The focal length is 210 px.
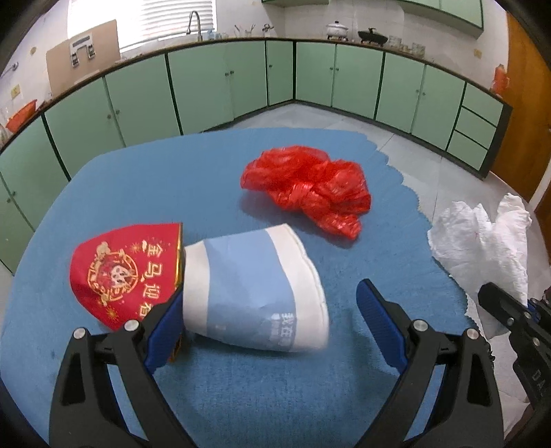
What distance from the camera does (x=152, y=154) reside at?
277 millimetres

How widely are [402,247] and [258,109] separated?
197.1 cm

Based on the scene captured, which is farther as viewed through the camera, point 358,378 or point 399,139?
point 399,139

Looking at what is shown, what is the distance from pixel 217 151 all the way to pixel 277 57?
1.986 metres

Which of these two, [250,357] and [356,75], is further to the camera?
[356,75]

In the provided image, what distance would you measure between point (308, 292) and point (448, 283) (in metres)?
0.120

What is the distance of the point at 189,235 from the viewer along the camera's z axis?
0.545 ft

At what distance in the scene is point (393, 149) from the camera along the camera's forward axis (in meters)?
1.359

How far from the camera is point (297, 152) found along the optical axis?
156mm

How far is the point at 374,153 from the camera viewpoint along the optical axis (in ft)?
0.791

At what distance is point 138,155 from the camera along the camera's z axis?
0.282m

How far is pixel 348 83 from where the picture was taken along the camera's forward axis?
156.2 cm

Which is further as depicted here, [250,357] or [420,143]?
[420,143]

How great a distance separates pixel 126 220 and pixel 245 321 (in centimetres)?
17.9

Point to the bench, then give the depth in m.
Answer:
(172,179), 0.223 m

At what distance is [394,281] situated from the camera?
130 millimetres

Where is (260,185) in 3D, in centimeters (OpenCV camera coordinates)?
(-1.3, -3.2, 16.4)

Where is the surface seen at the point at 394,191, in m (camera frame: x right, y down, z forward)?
(0.118, -0.035, 0.189)
